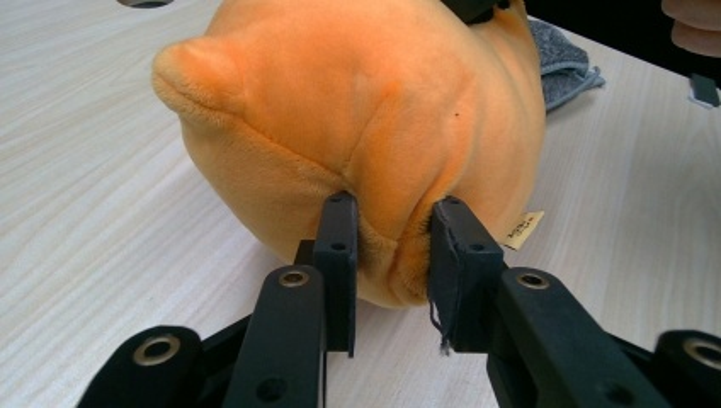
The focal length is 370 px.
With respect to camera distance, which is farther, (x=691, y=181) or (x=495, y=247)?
(x=691, y=181)

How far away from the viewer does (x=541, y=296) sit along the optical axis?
0.220ft

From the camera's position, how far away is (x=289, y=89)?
8.5 cm

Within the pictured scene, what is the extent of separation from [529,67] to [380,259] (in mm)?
96

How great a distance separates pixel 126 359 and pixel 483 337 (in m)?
0.07

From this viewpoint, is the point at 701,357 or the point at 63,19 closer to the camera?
the point at 701,357

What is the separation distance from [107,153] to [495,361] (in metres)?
0.23

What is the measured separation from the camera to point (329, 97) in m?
0.09

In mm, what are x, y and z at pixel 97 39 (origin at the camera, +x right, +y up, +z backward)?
(-196, 123, -273)

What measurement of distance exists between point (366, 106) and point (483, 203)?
4.5 centimetres

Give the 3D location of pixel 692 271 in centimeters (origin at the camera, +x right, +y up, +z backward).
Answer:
(19.5, -3.9, -21.5)

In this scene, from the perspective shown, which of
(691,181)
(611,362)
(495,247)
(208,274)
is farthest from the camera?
(691,181)

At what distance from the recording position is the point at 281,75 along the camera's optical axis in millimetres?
85

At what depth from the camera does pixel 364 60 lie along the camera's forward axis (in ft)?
0.34

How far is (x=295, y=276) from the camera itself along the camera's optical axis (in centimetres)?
7.3

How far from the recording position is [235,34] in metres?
0.09

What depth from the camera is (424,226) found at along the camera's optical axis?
3.77 inches

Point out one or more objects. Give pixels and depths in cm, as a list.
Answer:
- orange plush (366, 111): 8.8 cm
